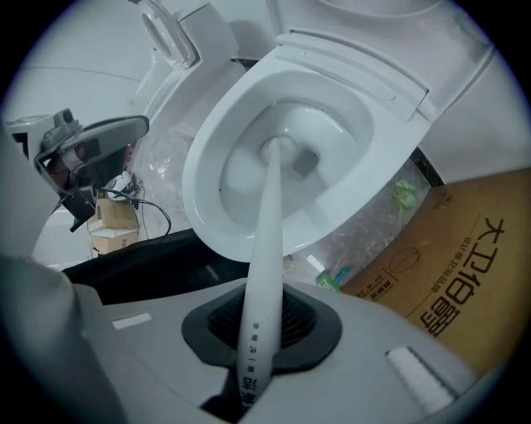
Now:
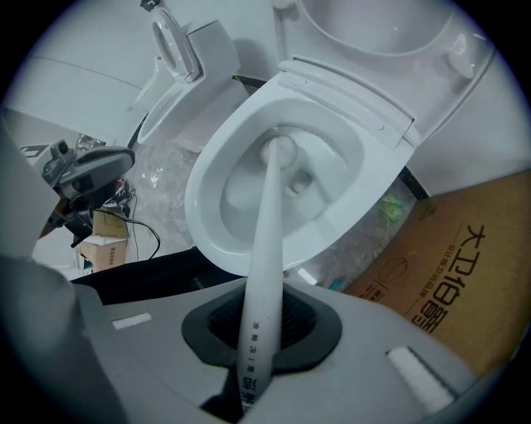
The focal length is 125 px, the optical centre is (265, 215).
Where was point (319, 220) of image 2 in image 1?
[322, 200]
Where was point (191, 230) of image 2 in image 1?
[189, 215]
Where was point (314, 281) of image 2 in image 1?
[322, 268]
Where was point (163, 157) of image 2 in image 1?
[168, 147]
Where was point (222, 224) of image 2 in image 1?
[222, 208]
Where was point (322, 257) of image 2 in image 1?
[330, 244]
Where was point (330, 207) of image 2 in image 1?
[335, 185]
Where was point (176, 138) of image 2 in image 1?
[177, 126]
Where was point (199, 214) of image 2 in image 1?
[196, 197]
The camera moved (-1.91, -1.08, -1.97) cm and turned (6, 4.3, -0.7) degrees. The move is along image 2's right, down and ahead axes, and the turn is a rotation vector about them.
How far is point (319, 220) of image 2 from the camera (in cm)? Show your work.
Same point in image 1: (322, 200)
Lens distortion: small
With the camera's turn undone = (322, 200) rotated by (-6, -4.3, 0.7) degrees = (311, 214)
Disparity in x = 311 - 319 = -8 px, too small to triangulate
Depth by eye ≈ 19.2 cm
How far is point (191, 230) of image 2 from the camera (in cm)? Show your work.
Same point in image 1: (189, 215)
Lens distortion: too large to triangulate
Depth by eye ≈ 25.3 cm
